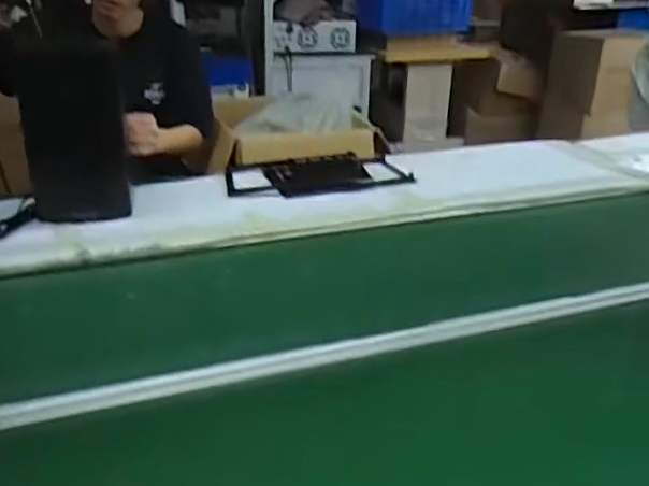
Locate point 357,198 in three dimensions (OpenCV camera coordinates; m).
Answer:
(0.076, -0.104, 1.558)

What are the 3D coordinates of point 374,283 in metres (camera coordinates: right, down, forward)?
(0.097, 0.079, 1.305)

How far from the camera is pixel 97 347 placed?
3.552 feet

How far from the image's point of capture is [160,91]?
5.863ft

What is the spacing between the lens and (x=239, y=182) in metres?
1.618

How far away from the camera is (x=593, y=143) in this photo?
215.0 centimetres

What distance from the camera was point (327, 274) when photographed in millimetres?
1302

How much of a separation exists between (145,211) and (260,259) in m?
0.307

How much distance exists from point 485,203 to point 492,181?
0.625 ft

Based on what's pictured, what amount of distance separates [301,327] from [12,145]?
0.866 metres

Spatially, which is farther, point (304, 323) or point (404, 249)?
point (404, 249)

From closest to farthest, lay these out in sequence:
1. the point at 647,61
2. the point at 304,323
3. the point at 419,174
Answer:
the point at 304,323, the point at 419,174, the point at 647,61

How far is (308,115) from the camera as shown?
2126 mm

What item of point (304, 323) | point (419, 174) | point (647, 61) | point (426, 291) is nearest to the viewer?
point (304, 323)

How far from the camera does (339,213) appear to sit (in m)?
1.488

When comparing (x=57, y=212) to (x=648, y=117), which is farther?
(x=648, y=117)

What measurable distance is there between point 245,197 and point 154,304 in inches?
18.92

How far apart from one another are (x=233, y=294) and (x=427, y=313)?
368 millimetres

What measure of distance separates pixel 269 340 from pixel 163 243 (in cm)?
29.9

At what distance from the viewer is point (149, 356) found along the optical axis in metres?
1.089

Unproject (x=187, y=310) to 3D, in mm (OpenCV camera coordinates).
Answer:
(-235, 115, 1149)

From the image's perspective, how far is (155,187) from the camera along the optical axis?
151.2 cm

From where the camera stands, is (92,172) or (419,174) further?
(419,174)
